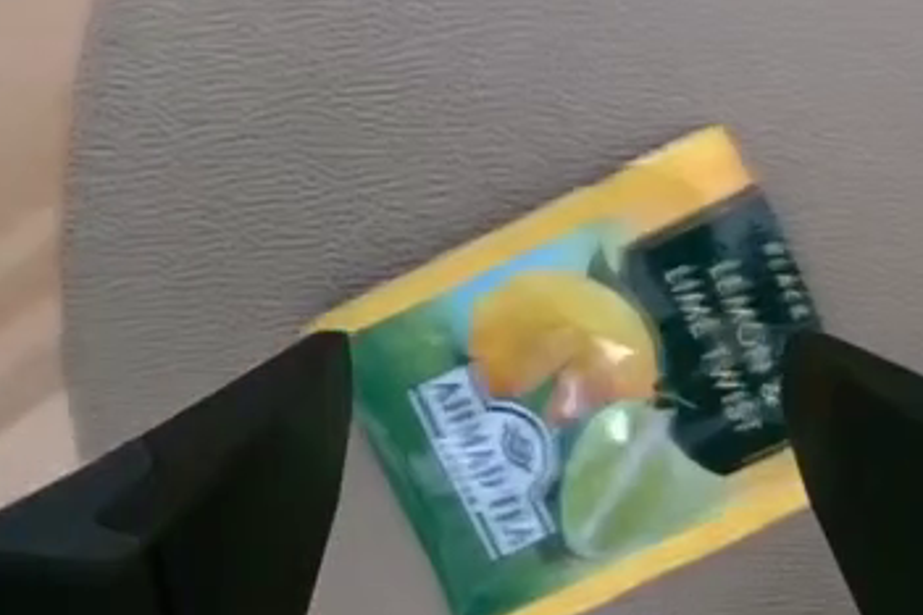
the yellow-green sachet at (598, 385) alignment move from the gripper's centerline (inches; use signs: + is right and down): 0.2, 0.6
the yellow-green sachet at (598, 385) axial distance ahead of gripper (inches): 0.9
